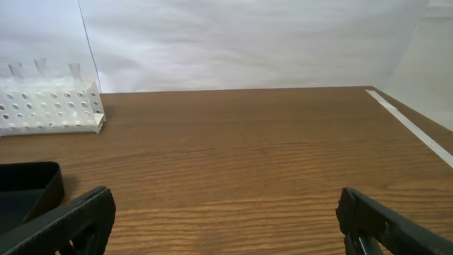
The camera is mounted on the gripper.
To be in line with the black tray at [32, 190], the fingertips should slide 27.4cm to the left.
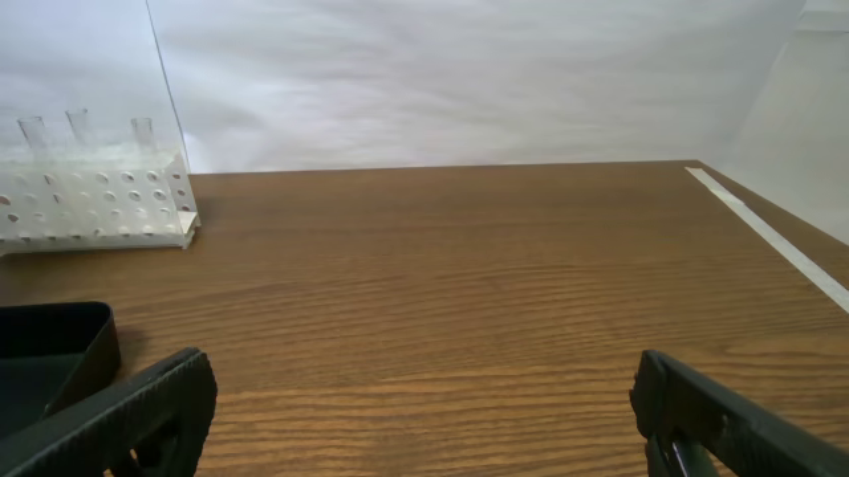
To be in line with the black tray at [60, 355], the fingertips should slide 27.5cm to the left.
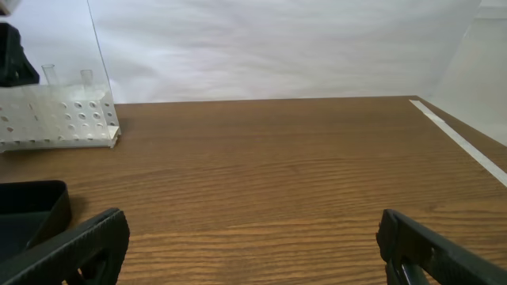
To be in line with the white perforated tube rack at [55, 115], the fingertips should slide 33.3cm to the left.
